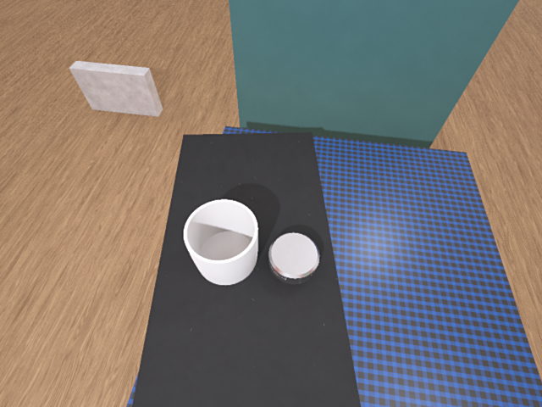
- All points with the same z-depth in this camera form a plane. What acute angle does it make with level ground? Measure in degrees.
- Approx. 36°.
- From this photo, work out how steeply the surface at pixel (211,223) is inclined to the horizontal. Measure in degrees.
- Approx. 88°.
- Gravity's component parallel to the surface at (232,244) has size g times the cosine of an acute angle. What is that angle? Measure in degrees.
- Approx. 90°.
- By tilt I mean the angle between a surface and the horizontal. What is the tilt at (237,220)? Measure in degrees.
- Approx. 88°.
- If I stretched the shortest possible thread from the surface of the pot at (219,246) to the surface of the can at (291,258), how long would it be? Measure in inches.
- Approx. 0.8 inches.
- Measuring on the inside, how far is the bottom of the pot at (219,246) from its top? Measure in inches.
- Approx. 3.5 inches.
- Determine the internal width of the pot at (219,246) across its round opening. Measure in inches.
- Approx. 4.1 inches.
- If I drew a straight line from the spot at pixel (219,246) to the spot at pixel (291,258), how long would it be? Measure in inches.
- Approx. 5.3 inches.
